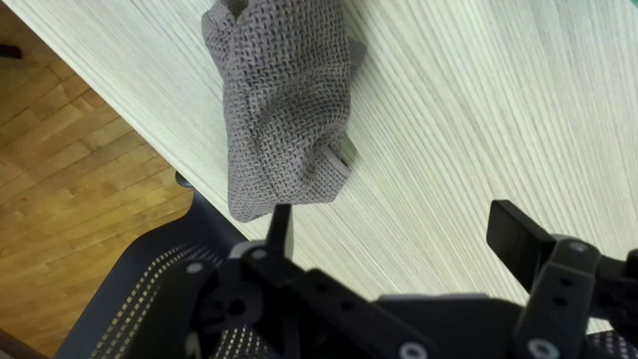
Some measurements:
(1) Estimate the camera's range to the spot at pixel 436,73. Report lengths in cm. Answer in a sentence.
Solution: Along the camera's viewing axis, the spot at pixel 436,73 is 28.4 centimeters out.
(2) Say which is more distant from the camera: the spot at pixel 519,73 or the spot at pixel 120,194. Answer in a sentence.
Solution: In terms of distance to the camera, between the spot at pixel 519,73 and the spot at pixel 120,194 the larger belongs to the spot at pixel 120,194.
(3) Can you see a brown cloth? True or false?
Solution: true
